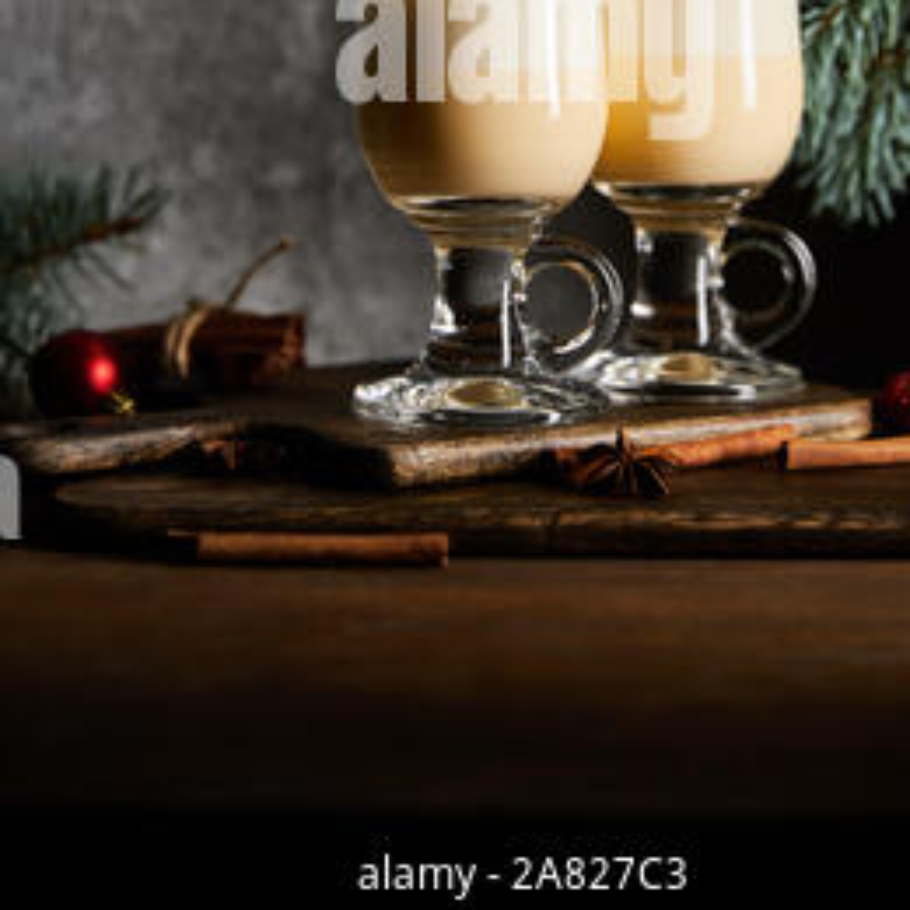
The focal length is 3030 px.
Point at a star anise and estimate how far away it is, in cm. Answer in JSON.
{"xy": [614, 470], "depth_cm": 84.5}
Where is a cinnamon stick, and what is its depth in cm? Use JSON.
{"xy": [320, 547], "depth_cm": 80.8}
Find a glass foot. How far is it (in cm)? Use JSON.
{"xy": [477, 400], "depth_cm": 89.3}
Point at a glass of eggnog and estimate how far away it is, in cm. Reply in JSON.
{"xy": [484, 138], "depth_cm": 89.3}
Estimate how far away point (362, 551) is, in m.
0.807
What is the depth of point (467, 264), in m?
0.903
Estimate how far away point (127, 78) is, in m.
1.088
